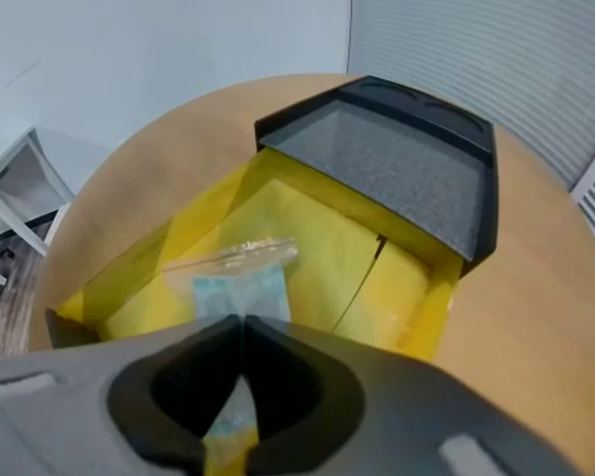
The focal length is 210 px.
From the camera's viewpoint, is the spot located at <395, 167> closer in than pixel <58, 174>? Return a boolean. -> True
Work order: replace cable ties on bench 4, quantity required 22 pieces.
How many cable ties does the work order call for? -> The work order calls for 22 pieces.
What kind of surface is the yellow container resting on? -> A round wooden-looking table
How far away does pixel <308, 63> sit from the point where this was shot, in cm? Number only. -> 104.4
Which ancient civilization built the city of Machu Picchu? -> The Inca
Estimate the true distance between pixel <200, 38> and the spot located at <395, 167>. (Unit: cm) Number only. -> 127.7
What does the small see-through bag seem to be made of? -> Clear plastic
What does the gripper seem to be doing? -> Reaching for or handling a small bag
